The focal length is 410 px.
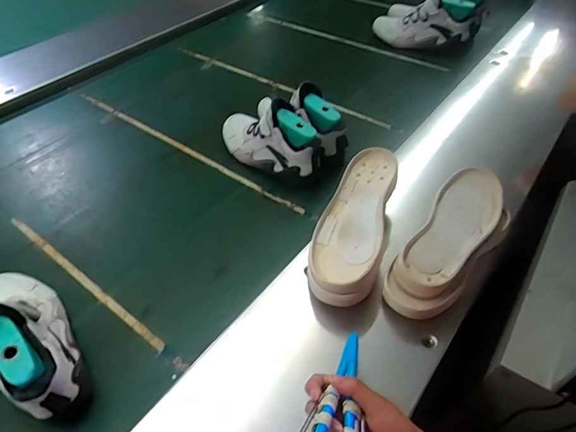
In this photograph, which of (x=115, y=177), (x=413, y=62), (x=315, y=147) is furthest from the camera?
(x=413, y=62)

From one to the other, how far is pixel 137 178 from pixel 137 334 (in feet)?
1.039

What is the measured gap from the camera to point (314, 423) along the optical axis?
373 mm

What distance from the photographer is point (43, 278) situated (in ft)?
1.989

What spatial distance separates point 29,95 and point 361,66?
824 millimetres

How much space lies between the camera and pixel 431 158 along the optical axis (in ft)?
3.884

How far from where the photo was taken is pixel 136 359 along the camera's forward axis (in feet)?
1.734

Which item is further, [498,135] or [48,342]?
[498,135]

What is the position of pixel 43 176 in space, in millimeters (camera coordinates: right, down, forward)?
(-459, -74, 767)

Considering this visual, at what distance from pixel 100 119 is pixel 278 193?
0.451 meters

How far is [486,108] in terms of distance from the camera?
35.67 inches

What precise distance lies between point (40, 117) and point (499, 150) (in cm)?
106.8

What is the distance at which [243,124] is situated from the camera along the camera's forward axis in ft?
2.591

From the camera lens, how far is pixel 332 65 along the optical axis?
3.758 feet

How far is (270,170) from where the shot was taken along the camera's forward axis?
74.1 centimetres

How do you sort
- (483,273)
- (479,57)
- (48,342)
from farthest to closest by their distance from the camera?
(479,57), (483,273), (48,342)

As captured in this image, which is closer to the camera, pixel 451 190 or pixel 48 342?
pixel 48 342

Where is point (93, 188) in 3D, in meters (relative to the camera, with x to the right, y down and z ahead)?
(-0.355, -0.050, 0.745)

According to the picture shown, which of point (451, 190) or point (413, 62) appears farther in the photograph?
point (413, 62)

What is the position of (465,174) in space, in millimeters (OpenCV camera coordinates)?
(266, -63, 612)

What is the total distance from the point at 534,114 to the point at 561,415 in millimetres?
566

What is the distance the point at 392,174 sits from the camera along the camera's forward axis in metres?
0.610
